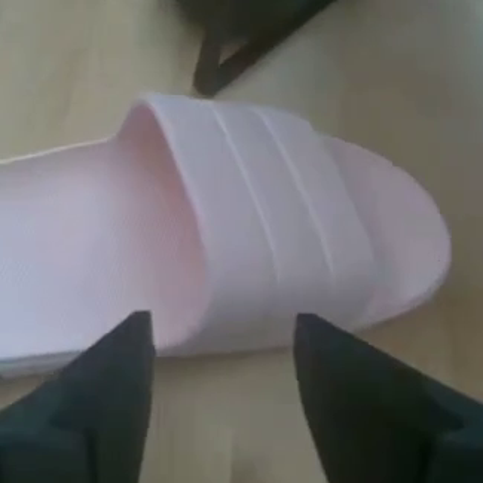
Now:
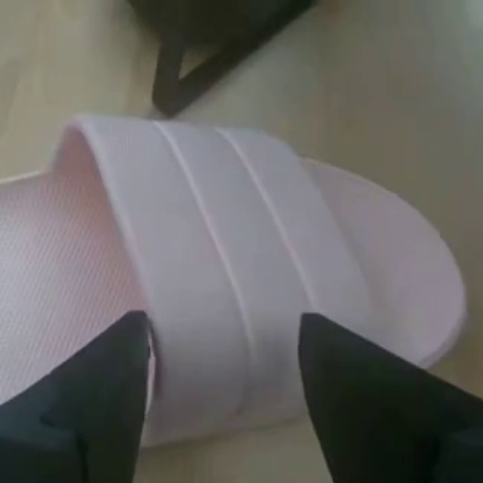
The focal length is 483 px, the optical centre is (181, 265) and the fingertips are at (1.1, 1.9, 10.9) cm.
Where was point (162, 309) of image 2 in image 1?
[215, 257]
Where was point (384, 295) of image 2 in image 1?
[385, 247]
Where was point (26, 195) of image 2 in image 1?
[95, 157]
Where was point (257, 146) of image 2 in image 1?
[288, 122]
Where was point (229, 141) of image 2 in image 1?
[263, 120]
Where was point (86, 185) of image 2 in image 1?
[147, 152]
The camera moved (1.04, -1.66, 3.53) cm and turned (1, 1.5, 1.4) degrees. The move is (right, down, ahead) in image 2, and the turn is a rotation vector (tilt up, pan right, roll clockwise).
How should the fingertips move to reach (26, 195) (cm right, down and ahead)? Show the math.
Match in image 1: (95, 157)
Lens distortion: small
With the camera's turn undone = (95, 157) rotated by (-1, -1.5, -1.4) degrees = (80, 168)
Shift in x = 80 − 26 = 54 px
Pixels from centre = 80 − 181 = -101 px
Depth = (focal length × move right − pixels from centre × move ahead) / shift = (483 × 1.04 − (-101) × 3.53) / 54 = (502.32 − (-356.53)) / 54 = 858.85 / 54 = 15.9 cm
Right of the camera = (x − centre x) × depth / focal length = (26 − 181) × 15.9 / 483 = -5.1 cm
Down from the camera = (y − centre y) × depth / focal length = (195 − 265) × 15.9 / 483 = -2.3 cm
Offset = (right, down, depth) − fingertips = (-5.1, -2.3, 15.9) − (1.1, 1.9, 10.9) = (-6.2, -4.2, 5.0) cm
Between the fingers? no
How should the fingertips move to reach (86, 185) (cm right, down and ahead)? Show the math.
Match in image 1: (147, 152)
Lens distortion: small
With the camera's turn undone = (147, 152) rotated by (-1, -1.5, -1.4) degrees = (132, 162)
Shift in x = 132 − 86 = 46 px
Pixels from centre = 132 − 181 = -49 px
Depth = (focal length × move right − pixels from centre × move ahead) / shift = (483 × 1.04 − (-49) × 3.53) / 46 = (502.32 − (-172.97)) / 46 = 675.29 / 46 = 14.7 cm
Right of the camera = (x − centre x) × depth / focal length = (86 − 181) × 14.7 / 483 = -2.9 cm
Down from the camera = (y − centre y) × depth / focal length = (185 − 265) × 14.7 / 483 = -2.4 cm
Offset = (right, down, depth) − fingertips = (-2.9, -2.4, 14.7) − (1.1, 1.9, 10.9) = (-4.0, -4.3, 3.8) cm
Between the fingers? no
